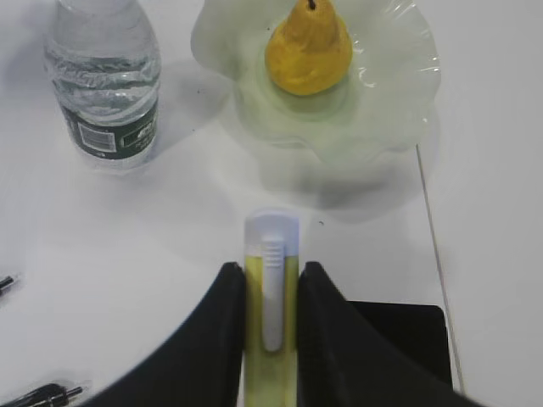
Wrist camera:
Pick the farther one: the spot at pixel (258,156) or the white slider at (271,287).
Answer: the spot at pixel (258,156)
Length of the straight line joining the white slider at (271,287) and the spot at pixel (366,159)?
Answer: 9.4 in
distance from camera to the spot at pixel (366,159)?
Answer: 13.1 in
